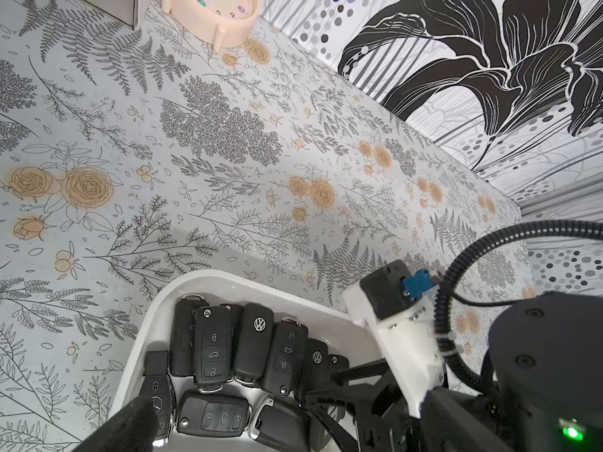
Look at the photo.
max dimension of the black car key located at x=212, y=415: 6.7cm.
